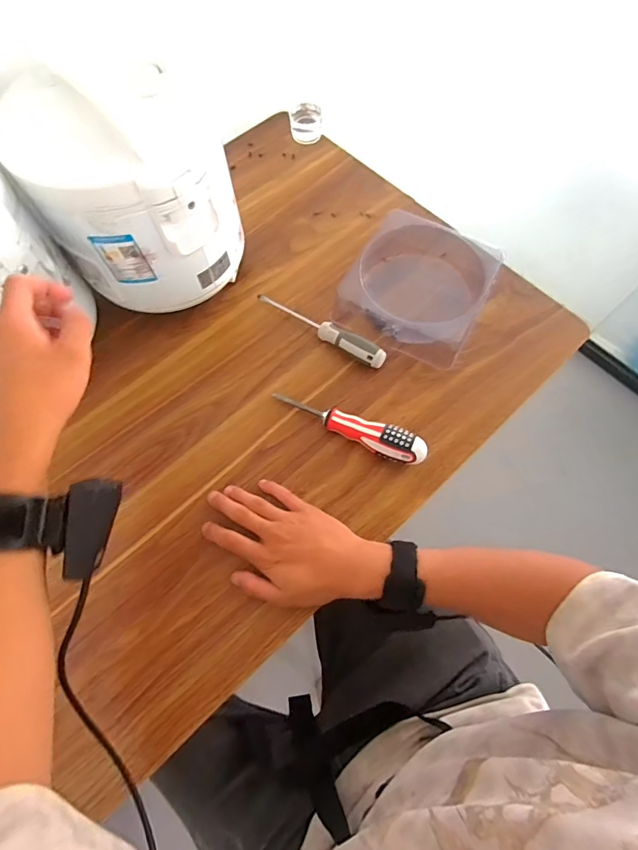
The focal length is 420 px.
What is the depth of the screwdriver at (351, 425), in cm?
47.1
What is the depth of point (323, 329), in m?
0.513
